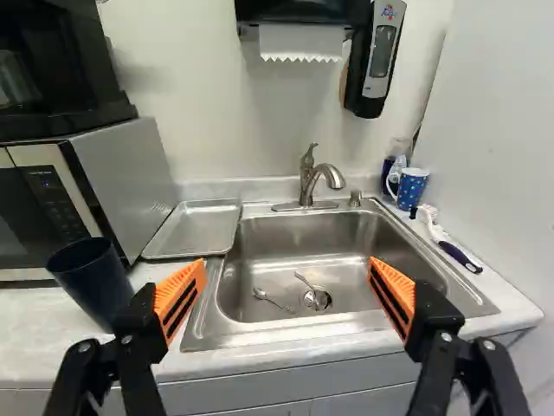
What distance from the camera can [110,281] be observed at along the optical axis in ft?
1.122

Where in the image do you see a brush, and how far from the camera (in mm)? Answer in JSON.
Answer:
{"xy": [447, 243], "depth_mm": 573}

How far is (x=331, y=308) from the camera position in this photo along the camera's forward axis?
676 millimetres

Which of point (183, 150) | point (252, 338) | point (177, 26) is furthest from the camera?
point (183, 150)

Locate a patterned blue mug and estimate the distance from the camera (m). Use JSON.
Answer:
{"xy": [411, 188], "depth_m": 0.731}

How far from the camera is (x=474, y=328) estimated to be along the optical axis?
1.306ft

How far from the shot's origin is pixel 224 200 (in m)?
0.816

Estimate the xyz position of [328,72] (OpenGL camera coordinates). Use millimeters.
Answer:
(142, 484, -680)

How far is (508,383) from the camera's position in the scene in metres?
0.082

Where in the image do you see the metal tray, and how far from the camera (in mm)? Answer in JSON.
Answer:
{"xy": [196, 227], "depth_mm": 698}

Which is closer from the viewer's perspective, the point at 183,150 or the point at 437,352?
the point at 437,352

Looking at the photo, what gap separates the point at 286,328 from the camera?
39.8 centimetres

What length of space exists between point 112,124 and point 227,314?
52.6 centimetres

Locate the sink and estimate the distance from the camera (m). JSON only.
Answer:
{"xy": [345, 237], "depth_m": 0.820}

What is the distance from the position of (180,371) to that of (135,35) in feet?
2.820

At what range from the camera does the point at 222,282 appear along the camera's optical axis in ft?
1.681

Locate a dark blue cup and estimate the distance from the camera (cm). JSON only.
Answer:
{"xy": [87, 273], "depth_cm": 30.9}

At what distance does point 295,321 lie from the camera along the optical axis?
0.409m

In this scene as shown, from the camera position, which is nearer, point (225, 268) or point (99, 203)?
point (99, 203)

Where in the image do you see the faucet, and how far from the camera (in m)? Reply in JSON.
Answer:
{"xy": [308, 178], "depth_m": 0.703}

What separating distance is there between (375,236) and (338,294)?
0.258 metres

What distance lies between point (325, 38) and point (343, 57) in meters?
0.224

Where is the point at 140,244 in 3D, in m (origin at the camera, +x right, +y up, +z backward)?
(-0.377, -0.069, -0.535)
